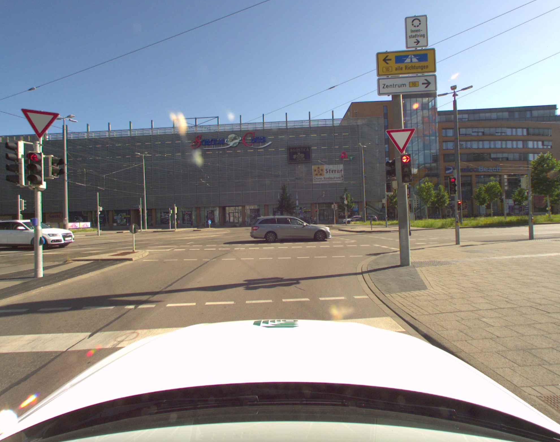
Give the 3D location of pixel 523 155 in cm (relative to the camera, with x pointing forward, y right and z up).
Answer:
(6897, 5977, 1589)

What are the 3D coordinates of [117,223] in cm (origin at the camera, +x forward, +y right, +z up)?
(6416, -3883, -49)

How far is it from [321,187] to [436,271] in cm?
5650

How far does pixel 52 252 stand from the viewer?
13.2 m

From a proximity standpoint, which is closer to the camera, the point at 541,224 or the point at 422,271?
the point at 422,271

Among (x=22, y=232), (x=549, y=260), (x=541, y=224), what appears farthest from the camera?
(x=541, y=224)

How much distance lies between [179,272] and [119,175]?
66.9m

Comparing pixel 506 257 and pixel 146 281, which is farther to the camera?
pixel 506 257

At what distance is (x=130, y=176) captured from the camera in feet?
208

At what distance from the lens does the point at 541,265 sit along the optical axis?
7.11m

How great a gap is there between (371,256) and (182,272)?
6.71 metres

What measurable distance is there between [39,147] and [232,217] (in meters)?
58.9

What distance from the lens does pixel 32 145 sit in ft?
22.6

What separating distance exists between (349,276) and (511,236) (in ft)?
48.2

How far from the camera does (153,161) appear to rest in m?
63.2

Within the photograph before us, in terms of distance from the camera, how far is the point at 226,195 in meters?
62.9

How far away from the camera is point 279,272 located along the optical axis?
7.69 metres

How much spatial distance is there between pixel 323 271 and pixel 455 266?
11.5 ft

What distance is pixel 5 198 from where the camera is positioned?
214ft

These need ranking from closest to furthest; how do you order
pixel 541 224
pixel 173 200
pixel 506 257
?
pixel 506 257 → pixel 541 224 → pixel 173 200

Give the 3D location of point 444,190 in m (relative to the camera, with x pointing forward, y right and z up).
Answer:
(56.40, 33.20, 6.15)

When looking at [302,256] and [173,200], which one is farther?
[173,200]

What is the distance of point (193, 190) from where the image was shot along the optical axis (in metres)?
63.4
